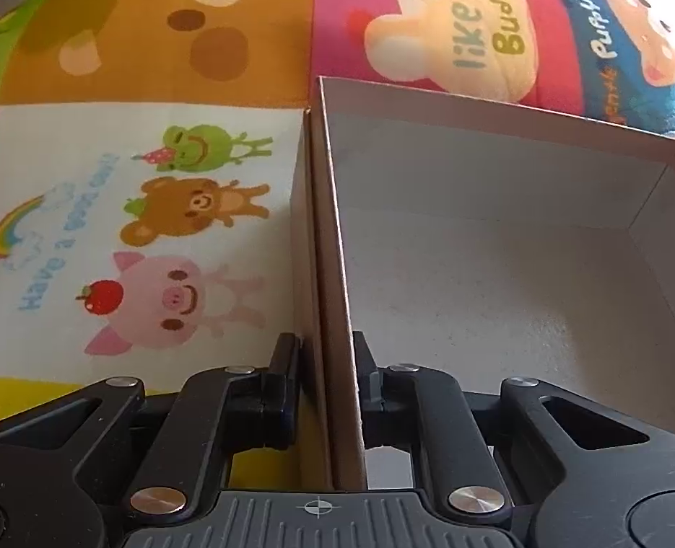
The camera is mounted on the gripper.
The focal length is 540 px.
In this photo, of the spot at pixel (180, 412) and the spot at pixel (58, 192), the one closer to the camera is the spot at pixel (180, 412).
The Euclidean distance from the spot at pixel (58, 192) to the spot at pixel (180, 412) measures 227 millimeters.
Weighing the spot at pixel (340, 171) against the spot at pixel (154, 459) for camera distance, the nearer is the spot at pixel (154, 459).
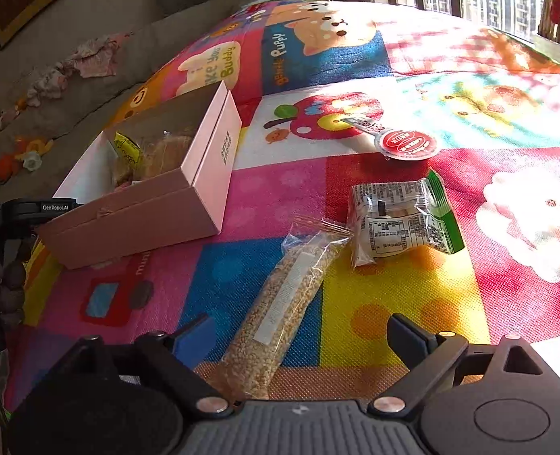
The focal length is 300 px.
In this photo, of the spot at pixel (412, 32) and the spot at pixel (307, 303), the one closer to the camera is the spot at pixel (307, 303).
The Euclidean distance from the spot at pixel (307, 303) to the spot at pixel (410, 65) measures 397 millimeters.
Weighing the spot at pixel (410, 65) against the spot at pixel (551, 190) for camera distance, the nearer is the spot at pixel (551, 190).
